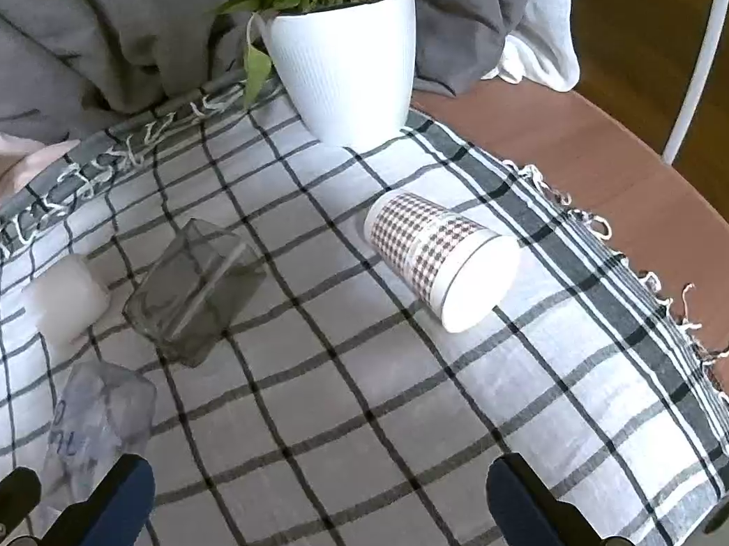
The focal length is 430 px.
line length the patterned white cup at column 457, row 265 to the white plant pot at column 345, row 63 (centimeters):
19.7
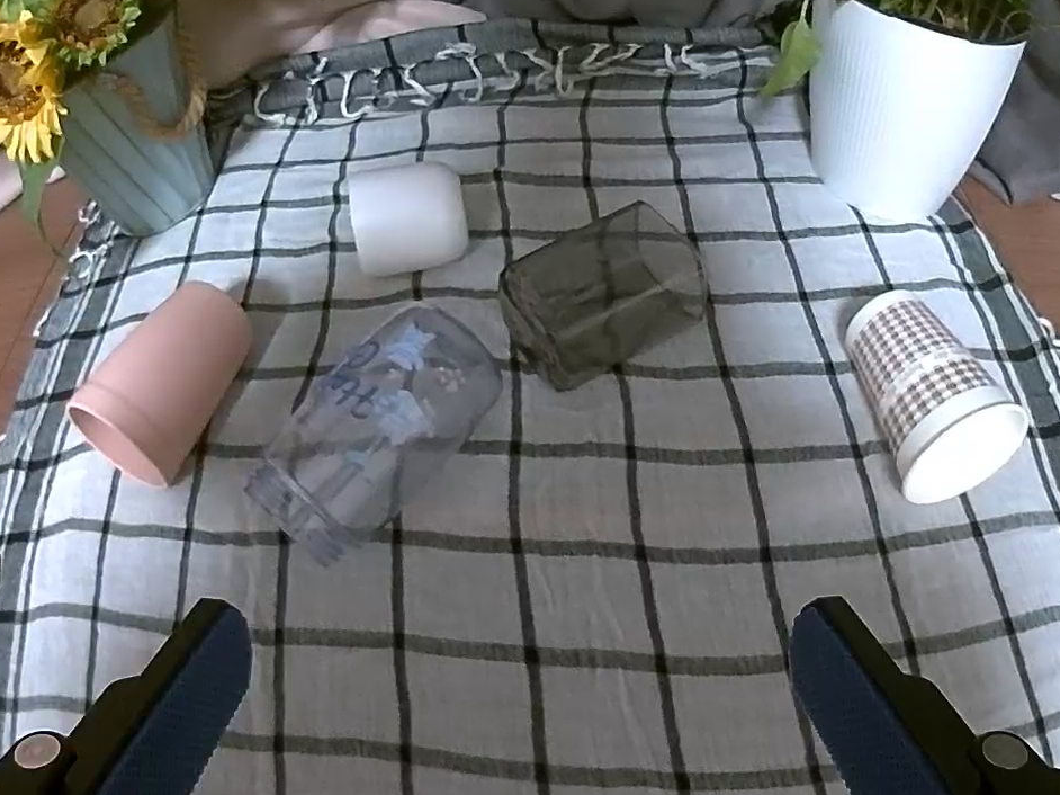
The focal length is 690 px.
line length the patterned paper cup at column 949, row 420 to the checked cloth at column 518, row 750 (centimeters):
23.5
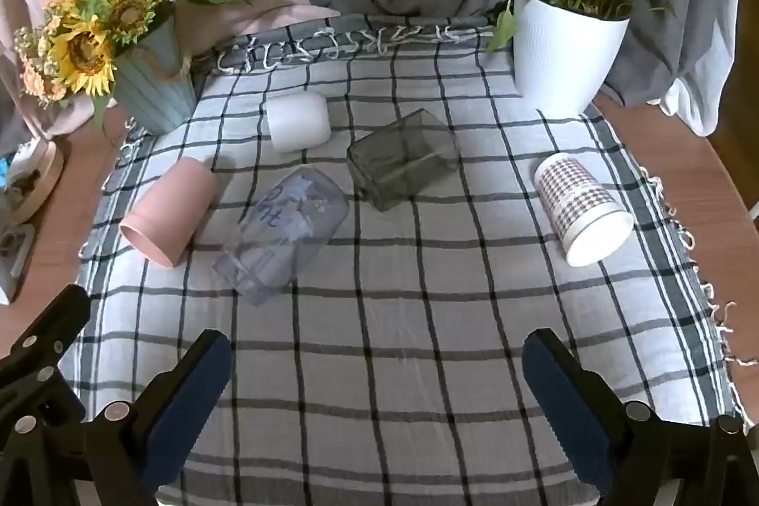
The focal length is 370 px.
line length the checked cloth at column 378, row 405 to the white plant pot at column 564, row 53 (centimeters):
39.4
